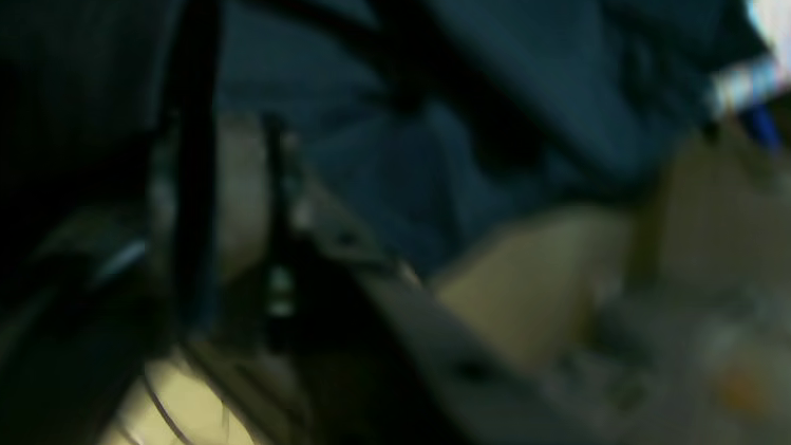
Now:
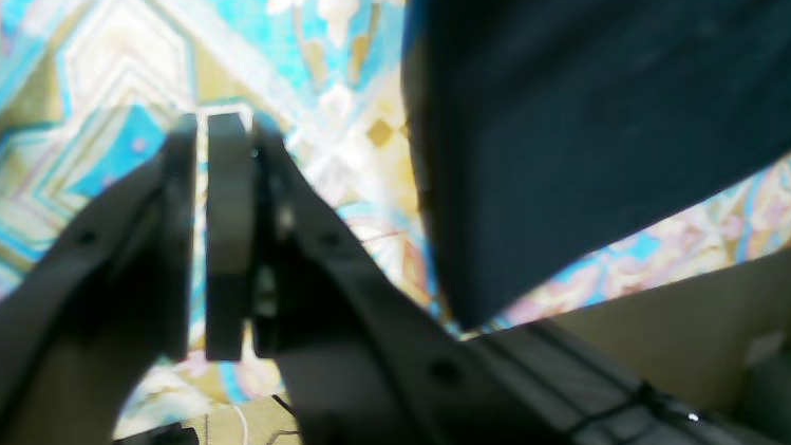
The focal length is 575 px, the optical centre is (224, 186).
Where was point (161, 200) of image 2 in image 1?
on the gripper
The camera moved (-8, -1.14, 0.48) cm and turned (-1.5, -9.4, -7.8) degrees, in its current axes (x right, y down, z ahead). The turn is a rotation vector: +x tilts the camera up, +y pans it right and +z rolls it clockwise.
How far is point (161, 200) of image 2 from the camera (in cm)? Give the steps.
In image 1: it moves with the camera, so can't triangulate
Estimated depth ≈ 9.4 cm
